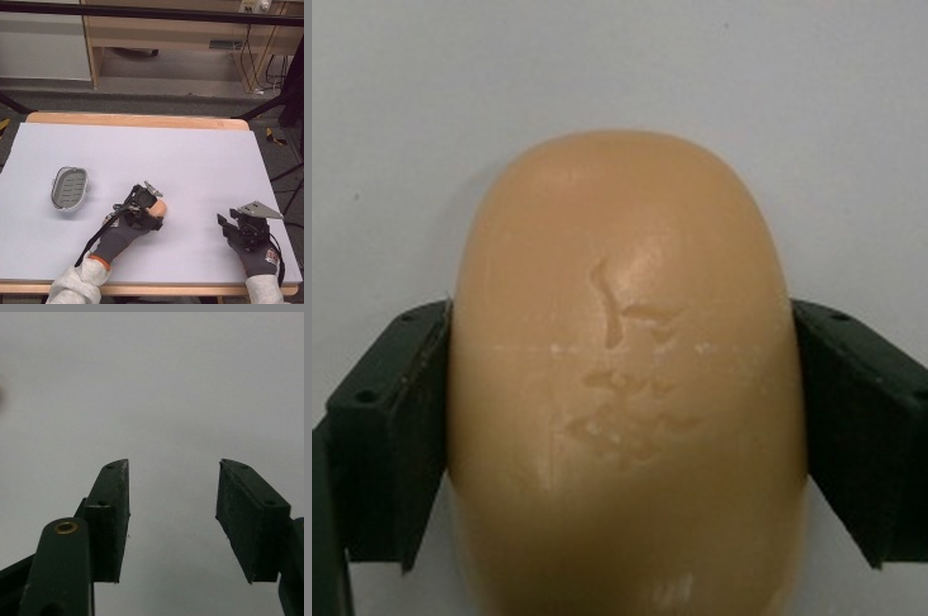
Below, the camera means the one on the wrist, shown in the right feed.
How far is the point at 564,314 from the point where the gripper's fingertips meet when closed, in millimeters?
40

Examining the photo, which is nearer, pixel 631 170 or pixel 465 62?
pixel 631 170

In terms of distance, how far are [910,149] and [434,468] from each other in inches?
4.66

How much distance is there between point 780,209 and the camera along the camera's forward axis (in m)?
0.12

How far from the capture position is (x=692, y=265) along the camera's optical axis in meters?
0.08

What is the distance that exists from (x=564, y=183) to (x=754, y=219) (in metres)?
0.03

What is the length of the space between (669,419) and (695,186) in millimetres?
35

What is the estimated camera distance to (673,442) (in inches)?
2.80

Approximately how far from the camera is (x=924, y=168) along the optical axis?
0.419ft

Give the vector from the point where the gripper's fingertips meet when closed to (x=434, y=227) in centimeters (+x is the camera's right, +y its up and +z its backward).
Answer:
(-3.6, 2.5, 0.0)

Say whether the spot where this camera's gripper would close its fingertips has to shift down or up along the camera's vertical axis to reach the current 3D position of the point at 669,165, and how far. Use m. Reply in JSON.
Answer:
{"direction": "up", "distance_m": 0.029}

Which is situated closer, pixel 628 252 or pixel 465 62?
pixel 628 252

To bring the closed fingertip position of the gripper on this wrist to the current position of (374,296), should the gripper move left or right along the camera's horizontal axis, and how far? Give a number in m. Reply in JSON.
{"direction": "left", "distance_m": 0.047}

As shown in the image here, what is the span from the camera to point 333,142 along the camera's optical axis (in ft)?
0.38

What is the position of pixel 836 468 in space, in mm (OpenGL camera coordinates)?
(30, -22, -81)

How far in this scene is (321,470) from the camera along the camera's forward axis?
2.30 inches

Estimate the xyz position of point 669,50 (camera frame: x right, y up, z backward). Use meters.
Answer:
(0.011, 0.060, -0.130)

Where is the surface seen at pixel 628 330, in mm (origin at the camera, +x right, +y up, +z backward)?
(1, -3, -74)

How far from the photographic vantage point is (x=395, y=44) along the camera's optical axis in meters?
0.12

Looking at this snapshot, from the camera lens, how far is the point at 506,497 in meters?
0.07

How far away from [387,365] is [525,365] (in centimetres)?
1.8

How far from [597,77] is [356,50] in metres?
0.06

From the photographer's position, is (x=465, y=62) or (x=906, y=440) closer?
(x=906, y=440)

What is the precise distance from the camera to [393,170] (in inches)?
4.59
